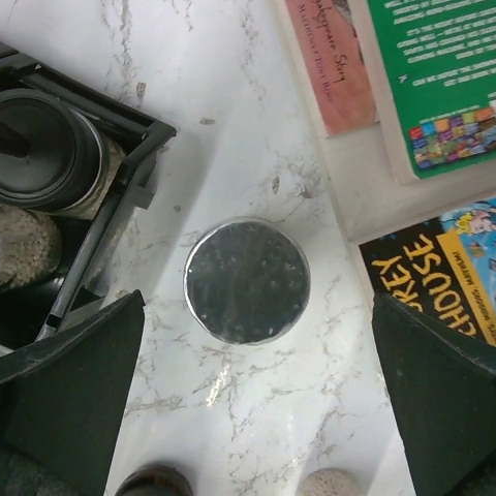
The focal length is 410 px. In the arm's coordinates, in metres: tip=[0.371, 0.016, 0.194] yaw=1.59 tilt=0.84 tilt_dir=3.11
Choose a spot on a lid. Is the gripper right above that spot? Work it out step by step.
Lid: pixel (247, 281)
Where the gripper would land: (254, 294)
Gap right in the image ≈ -0.003 m
Gap up in the image ≈ 0.005 m
Image right, in the arm's axes = (cos(yaw), sin(yaw)) = (cos(1.59), sin(1.59)) = (-0.019, 1.000)
Image up, in the arm's axes = (-sin(yaw), cos(yaw)) = (-1.000, -0.019)
Move = gap right × image right + gap up × image up = -0.003 × (-0.019, 1.000) + 0.005 × (-1.000, -0.019) = (-0.005, -0.003) m
Target = tip + move = (0.371, 0.016) + (-0.005, -0.003) = (0.366, 0.013) m
Length of the move = √((-0.005)² + (-0.003)²) = 0.006 m
Lined up (within 0.02 m)? 0.006 < 0.02, so yes
